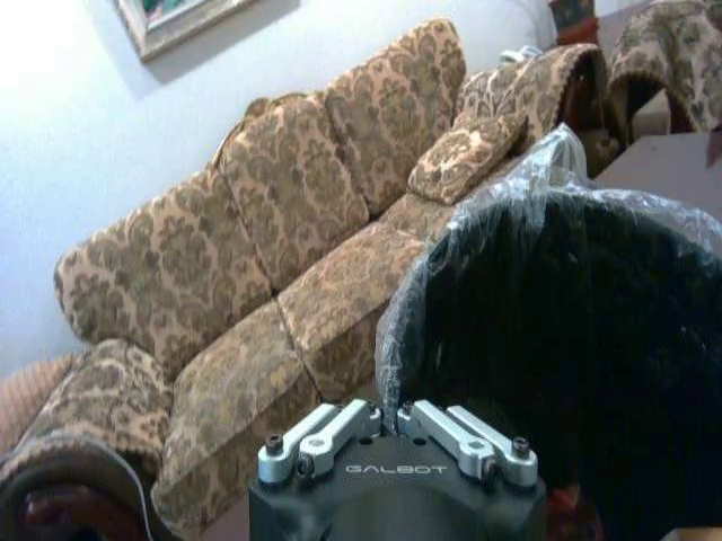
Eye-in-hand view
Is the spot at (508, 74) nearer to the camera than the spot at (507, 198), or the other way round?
the spot at (507, 198)
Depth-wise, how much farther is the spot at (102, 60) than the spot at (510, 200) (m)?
~1.36 m
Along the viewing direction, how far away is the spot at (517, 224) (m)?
~0.28 m
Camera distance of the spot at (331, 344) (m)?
~1.21 m
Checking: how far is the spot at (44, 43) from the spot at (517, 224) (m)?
~2.08 m
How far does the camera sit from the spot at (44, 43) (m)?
~1.55 m
